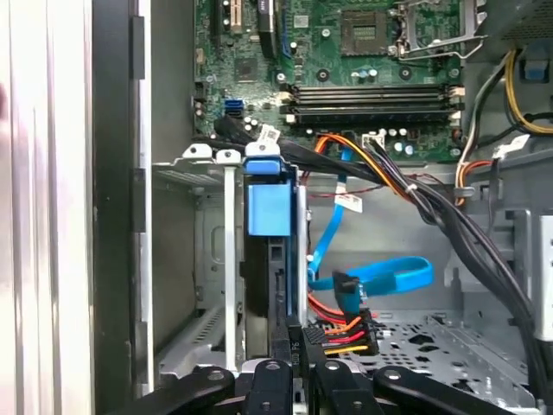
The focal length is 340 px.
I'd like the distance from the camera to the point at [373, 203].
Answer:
0.329 m
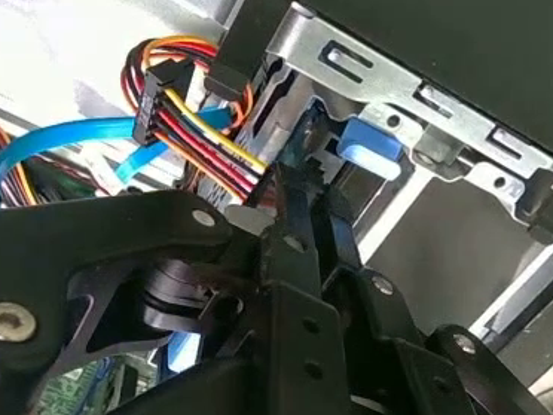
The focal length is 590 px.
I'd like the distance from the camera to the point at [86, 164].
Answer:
0.262 m
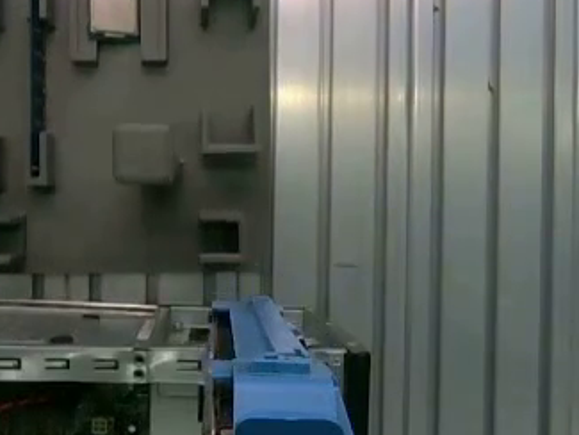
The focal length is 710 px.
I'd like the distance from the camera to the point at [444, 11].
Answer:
0.516 m
